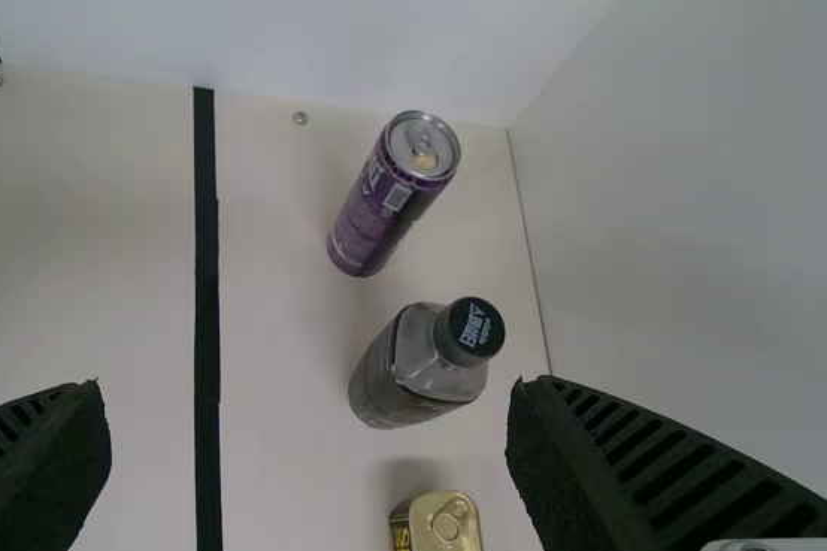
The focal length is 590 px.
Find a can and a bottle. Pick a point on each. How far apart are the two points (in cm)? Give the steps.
Can: at (411, 165), depth ≈ 38.3 cm
Bottle: at (424, 369), depth ≈ 36.3 cm
Offset in the image plane ≈ 13.3 cm
Depth offset = 38.3 − 36.3 = 2.0 cm
Total distance = √(offset in the image plane² + depth offset²) = √(13.3² + 2.0²) = 13.4 cm
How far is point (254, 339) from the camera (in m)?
0.474
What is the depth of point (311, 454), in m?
0.459
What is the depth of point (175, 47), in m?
0.484
